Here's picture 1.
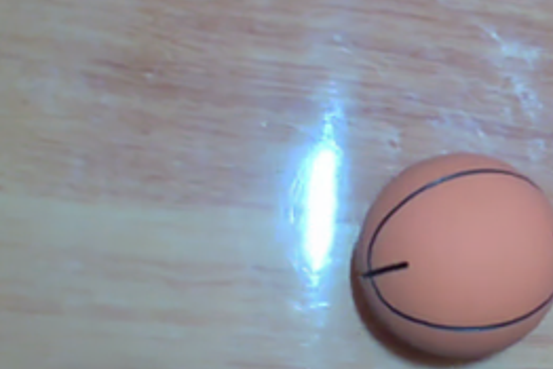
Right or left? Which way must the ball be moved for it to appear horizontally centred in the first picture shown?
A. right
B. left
B
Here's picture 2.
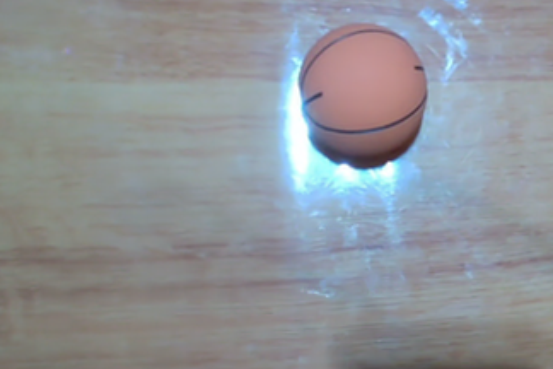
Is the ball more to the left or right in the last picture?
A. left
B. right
B
